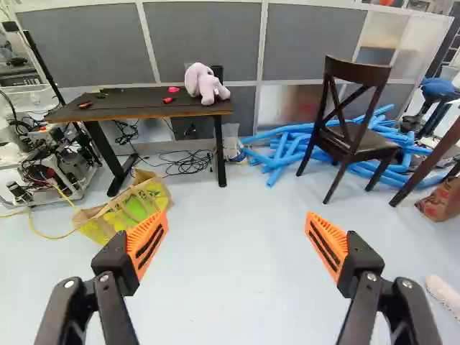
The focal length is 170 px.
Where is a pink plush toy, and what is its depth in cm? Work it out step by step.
Position in the image: (202, 83)
Opposite edges: (188, 67), (214, 99)
Apparent size = sqrt((214 - 188)^2 + (99 - 67)^2) = 41 px
Physical size ≈ 25.5 cm
Depth = focal length * physical size / apparent size = 170 * 25.5 / 41 = 105.7 cm
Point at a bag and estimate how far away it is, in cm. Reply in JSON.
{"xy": [147, 197], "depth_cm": 108.9}
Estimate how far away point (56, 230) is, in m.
1.115
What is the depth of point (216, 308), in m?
0.808
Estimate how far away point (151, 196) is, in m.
1.107
